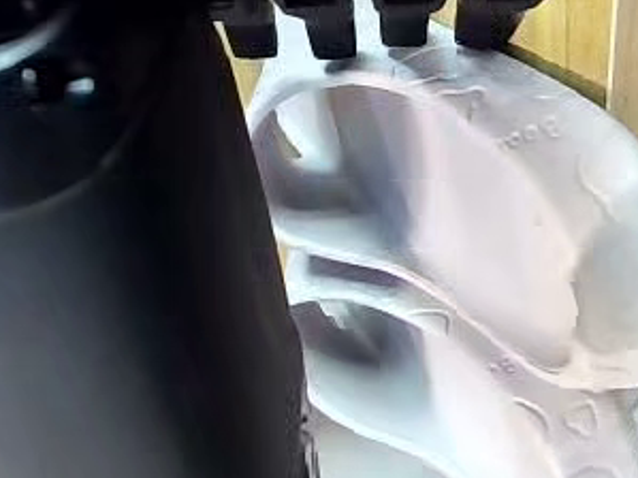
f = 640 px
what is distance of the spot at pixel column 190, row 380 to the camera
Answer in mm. The depth is 65 millimetres.
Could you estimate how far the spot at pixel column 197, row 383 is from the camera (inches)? 2.6 inches or so.
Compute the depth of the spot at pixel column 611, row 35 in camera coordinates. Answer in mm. I'd estimate 125 millimetres.
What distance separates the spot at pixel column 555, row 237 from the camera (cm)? It's about 12.0 centimetres away.
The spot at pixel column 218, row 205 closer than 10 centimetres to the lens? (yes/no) Yes
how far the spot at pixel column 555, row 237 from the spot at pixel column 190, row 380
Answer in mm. I get 81 millimetres.
